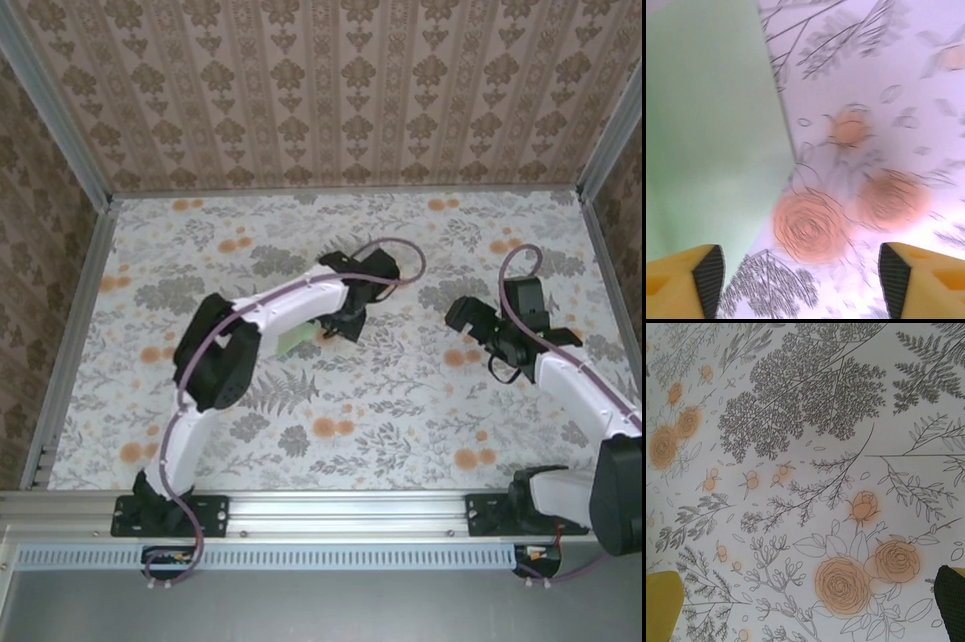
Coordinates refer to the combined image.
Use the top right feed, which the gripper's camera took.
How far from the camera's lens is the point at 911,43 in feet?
0.340

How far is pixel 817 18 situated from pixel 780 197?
0.085m

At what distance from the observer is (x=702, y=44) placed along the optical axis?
0.420ft

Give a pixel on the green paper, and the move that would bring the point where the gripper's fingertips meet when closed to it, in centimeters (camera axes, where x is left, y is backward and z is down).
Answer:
(693, 132), offset (6.0, -4.7, -4.9)

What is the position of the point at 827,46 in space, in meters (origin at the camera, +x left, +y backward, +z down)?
(-0.010, -0.112, -0.049)

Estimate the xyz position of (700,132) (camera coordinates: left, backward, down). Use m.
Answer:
(0.058, -0.139, -0.015)

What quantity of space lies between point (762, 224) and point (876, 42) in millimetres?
105

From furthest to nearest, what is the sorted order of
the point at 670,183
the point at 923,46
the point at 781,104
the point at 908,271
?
the point at 670,183 → the point at 781,104 → the point at 923,46 → the point at 908,271

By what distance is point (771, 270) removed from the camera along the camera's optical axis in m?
0.146

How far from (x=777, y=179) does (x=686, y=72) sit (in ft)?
0.242

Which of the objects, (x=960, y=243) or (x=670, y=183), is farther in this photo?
(x=670, y=183)

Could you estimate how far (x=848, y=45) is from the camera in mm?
110

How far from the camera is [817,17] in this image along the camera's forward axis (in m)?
0.111

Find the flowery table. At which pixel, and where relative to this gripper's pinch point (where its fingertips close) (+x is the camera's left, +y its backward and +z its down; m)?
(913, 86), offset (-0.046, -0.013, -0.064)

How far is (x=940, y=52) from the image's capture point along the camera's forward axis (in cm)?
10.2

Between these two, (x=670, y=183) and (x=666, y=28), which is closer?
(x=666, y=28)

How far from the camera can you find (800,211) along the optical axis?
133 mm

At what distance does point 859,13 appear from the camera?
10.6 cm

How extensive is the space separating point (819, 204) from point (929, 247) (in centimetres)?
5.4
